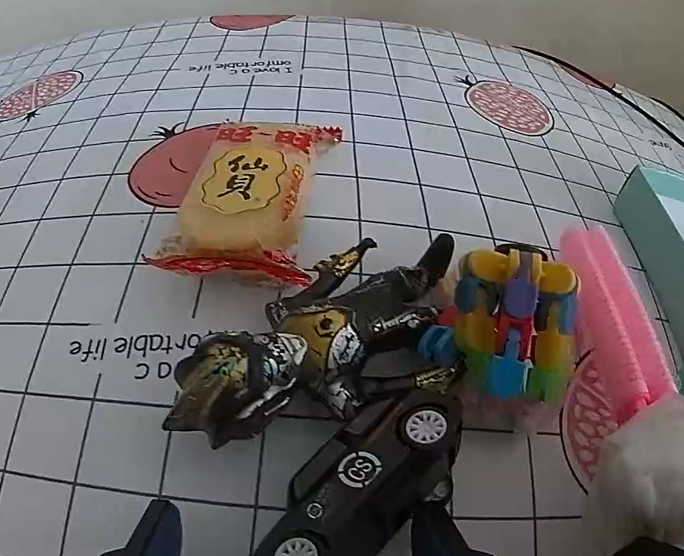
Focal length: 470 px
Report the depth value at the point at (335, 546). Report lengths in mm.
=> 91 millimeters
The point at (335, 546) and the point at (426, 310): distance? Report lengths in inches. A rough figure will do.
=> 3 inches
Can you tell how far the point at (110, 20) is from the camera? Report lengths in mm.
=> 397 millimeters
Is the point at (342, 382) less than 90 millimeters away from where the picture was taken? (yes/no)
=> No
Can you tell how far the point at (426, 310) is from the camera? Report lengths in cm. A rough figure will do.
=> 14 centimeters
